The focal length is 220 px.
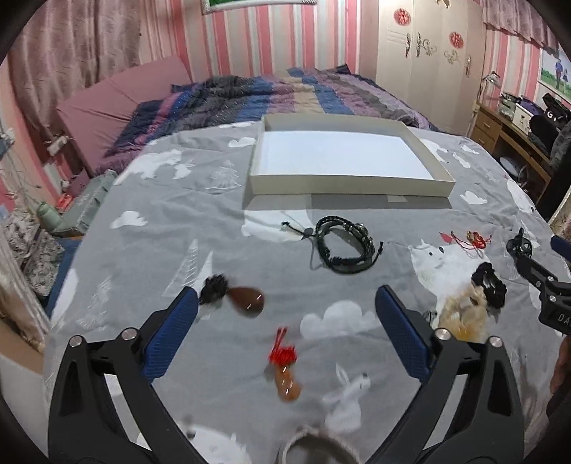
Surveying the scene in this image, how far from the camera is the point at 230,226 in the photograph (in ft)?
0.90

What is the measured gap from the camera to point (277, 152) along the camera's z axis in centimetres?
39.0

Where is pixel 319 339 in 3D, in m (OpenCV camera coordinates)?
(0.032, 0.102, 0.181)

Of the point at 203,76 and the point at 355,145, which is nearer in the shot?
the point at 355,145

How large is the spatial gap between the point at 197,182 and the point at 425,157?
43.0 cm

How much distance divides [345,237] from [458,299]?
0.16 metres

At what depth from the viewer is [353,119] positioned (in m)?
0.44

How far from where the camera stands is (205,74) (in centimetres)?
224.7

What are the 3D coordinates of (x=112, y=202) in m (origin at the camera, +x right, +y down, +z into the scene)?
(-0.326, -0.048, 0.322)

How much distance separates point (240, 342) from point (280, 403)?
69mm

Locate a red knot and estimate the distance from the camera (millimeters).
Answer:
(283, 356), 165 millimeters

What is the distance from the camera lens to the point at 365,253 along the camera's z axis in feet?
0.77

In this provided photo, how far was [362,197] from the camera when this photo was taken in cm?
30.5

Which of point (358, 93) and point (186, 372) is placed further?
point (358, 93)

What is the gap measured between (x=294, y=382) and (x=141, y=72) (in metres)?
2.42

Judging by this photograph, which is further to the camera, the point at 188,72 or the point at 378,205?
the point at 188,72

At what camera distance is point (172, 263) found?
23.8 cm

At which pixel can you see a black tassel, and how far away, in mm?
[213, 289], 205 mm

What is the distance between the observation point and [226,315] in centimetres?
19.8
